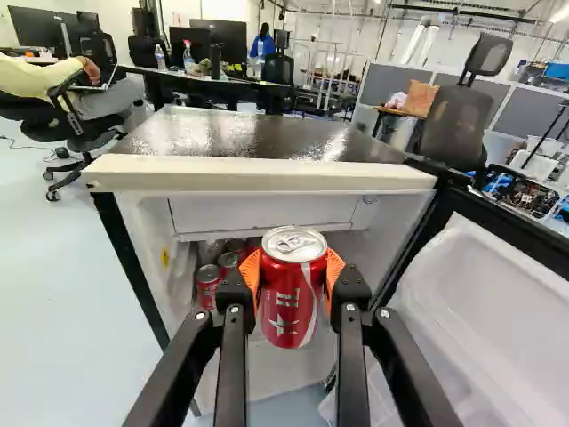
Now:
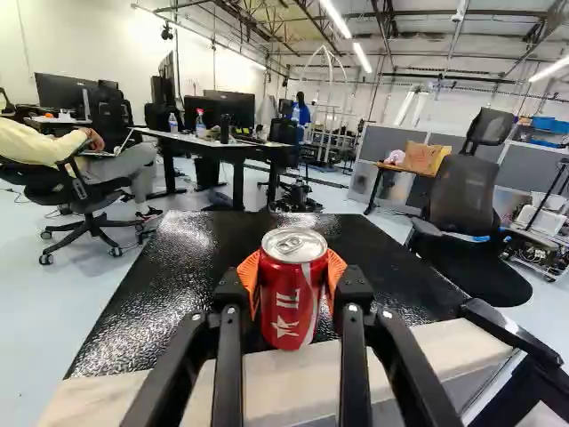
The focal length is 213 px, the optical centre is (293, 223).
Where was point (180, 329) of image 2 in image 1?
on the gripper
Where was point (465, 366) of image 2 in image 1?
[392, 178]
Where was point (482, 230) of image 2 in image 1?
[469, 165]
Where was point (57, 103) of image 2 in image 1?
[36, 41]
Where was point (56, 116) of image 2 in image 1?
[37, 55]
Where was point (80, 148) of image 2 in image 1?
[73, 76]
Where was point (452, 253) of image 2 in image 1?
hidden
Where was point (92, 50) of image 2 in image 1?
out of view
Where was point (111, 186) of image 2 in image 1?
[104, 124]
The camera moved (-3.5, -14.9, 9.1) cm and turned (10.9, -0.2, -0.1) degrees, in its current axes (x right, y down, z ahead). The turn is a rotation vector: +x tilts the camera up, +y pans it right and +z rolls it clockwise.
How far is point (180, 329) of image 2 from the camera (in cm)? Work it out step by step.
Same point in image 1: it moves with the camera, so can't triangulate
Depth by eye ~ 11.5 cm
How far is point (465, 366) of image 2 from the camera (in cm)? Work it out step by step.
Same point in image 1: (392, 178)
Lens distortion: small
With the camera's turn undone = (392, 178) rotated by (-10.9, 0.2, 0.1) degrees = (391, 219)
Parallax in y = 219 - 366 = -147 px
Pixels from centre = 219 - 223 = -4 px
Depth = (focal length * move down - pixels from centre * move ahead) / parallax = (213 * (-14.9) - (-4) * 9.1) / (-147) = (-3173.7 - (-36.4)) / (-147) = -3137.3 / (-147) = 21.3 cm
